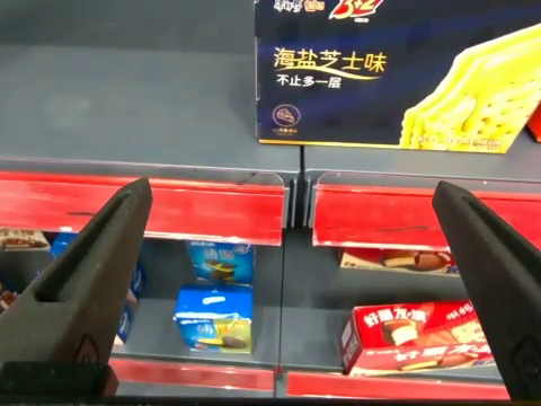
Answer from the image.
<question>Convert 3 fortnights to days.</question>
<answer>42 days</answer>
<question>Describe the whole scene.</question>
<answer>A gripper with two dark fingers faces grey store shelves with glossy red strips along their front edges. A large dark blue box with yellow Chinese writing sits on the upper shelf, and smaller blue and red packages sit on the shelf below. Much of the shelf space is empty.</answer>
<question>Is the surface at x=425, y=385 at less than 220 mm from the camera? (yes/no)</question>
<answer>No.</answer>
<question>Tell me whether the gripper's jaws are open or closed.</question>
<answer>Open</answer>
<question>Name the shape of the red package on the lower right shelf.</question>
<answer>Rectangular box</answer>
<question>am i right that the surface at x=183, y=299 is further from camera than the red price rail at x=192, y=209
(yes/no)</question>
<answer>Yes.</answer>
